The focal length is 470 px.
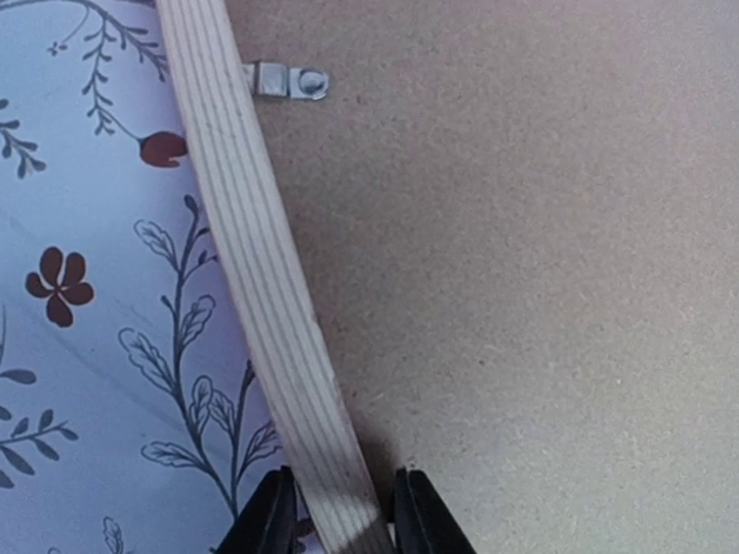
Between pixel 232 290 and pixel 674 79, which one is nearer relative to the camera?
pixel 232 290

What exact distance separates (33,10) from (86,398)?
9.9cm

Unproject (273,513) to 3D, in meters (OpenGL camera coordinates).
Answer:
(-0.016, -0.042, -0.075)

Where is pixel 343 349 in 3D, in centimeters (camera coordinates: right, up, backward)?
(-0.6, -1.7, -10.6)

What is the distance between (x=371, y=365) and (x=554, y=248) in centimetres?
5.9

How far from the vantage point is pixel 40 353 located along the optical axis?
0.087 meters

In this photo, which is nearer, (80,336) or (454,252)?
(80,336)

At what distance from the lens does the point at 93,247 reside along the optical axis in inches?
3.61

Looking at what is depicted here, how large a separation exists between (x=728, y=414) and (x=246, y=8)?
21.5 centimetres

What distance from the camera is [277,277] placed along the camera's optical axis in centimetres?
9.0

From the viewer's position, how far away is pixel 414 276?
112 mm

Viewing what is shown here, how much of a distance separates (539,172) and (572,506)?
98 mm

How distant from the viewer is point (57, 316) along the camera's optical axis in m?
0.089

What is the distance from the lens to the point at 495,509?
0.114m

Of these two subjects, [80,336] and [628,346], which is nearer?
[80,336]

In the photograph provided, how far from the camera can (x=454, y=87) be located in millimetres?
116

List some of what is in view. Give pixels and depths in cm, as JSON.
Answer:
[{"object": "pale wood rail", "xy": [246, 218], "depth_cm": 8.9}]

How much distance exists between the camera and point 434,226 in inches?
4.46
